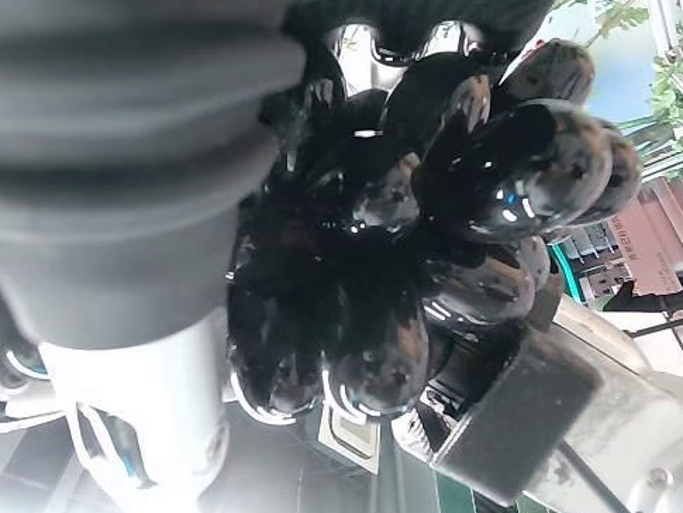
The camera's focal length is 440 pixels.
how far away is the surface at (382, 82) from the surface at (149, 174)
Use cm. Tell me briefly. Close to 6.6 cm.
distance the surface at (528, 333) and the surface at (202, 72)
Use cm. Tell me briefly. Straight line: 12.5 cm.
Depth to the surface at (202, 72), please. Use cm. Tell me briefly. 4.8 cm, roughly.
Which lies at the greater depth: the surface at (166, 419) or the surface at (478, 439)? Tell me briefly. It's the surface at (478, 439).
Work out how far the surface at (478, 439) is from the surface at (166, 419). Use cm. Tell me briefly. Estimated: 10.2 cm.
